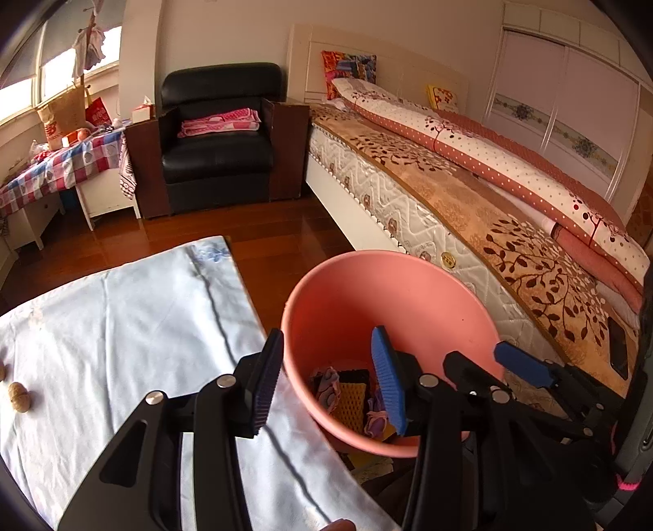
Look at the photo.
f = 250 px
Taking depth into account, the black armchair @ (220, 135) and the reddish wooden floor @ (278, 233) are 0.616 metres apart.
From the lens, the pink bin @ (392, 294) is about 0.324 metres away.
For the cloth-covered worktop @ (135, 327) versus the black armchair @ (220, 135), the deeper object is the black armchair.
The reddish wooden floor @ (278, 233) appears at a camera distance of 1.160 metres.
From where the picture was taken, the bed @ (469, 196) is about 0.547 metres away.
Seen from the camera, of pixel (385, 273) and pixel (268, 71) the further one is pixel (268, 71).
